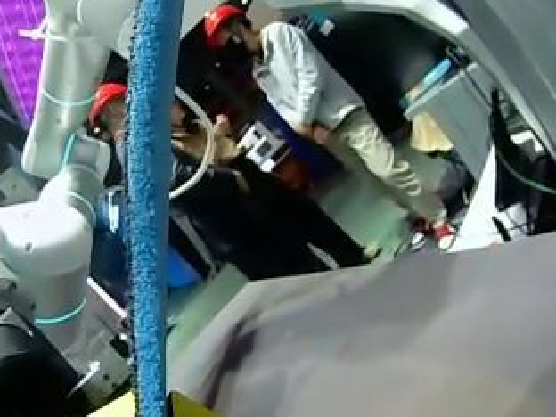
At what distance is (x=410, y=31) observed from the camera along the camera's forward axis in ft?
3.392

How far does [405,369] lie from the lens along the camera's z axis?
0.896ft

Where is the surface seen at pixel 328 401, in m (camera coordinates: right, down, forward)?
(0.054, 0.169, 0.308)

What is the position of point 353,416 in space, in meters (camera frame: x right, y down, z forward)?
(0.071, 0.161, 0.269)

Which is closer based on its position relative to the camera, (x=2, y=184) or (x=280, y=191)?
(x=280, y=191)

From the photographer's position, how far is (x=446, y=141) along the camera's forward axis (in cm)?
179.2

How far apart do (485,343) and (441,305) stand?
77 millimetres

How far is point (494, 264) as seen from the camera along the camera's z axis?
0.288 m

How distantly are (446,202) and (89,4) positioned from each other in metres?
2.168

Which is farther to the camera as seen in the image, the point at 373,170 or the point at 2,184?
the point at 2,184

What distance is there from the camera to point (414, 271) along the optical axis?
0.389 metres

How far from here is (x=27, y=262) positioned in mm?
287

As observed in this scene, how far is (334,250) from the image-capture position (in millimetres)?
2154

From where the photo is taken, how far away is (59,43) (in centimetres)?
39.4

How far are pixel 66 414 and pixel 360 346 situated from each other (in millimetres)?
273

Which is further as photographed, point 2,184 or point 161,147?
point 2,184

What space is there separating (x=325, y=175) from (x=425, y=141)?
10.401 ft

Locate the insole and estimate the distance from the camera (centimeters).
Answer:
(148, 152), 7.0 centimeters
